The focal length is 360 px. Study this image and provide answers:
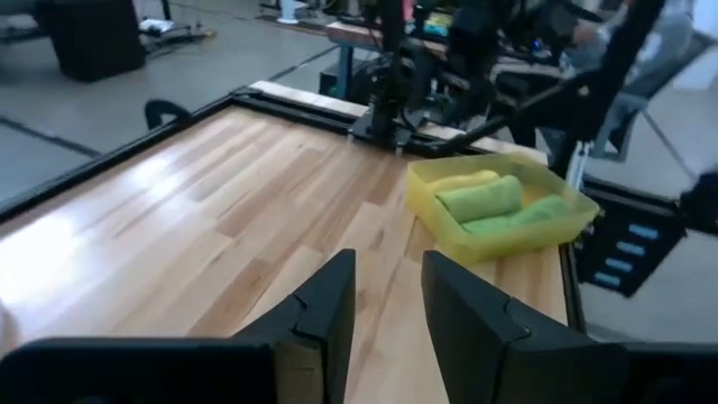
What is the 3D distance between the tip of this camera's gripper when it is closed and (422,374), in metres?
0.306

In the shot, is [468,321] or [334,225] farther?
[334,225]

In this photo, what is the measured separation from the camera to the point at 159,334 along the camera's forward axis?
369 millimetres

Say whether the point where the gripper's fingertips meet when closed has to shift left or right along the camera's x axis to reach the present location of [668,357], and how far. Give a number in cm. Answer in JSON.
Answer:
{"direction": "right", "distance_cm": 2.0}

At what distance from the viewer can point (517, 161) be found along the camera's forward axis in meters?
0.645

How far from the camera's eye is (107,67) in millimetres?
2765

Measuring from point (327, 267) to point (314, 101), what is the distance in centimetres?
82.4

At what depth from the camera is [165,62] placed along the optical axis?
10.250ft

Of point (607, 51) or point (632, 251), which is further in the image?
point (632, 251)

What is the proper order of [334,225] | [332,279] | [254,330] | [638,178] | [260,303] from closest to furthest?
[254,330], [332,279], [260,303], [334,225], [638,178]

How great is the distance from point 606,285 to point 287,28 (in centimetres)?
433.5

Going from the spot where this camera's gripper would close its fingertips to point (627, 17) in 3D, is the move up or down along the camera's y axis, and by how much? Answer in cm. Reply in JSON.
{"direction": "up", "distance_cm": 26.5}

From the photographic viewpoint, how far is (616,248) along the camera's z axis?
0.668 meters

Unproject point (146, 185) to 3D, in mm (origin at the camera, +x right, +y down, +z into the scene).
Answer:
(-330, -30, 551)

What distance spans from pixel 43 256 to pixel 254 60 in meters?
3.264

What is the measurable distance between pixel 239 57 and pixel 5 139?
6.070 feet

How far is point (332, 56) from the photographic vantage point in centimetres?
356.6

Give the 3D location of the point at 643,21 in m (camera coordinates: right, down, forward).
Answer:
(0.366, -0.238, 0.467)

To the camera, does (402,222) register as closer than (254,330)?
No

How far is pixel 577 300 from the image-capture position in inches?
18.54

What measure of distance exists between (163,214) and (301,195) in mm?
198

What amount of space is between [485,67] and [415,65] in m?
0.156

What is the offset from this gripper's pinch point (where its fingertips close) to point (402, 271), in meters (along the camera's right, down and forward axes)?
(0.042, 0.067, 0.365)

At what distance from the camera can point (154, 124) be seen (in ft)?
2.388

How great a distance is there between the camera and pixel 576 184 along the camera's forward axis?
60.6 centimetres

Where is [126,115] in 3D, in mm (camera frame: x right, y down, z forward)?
(-1572, -600, 2398)

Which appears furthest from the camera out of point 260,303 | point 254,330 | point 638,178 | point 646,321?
point 638,178
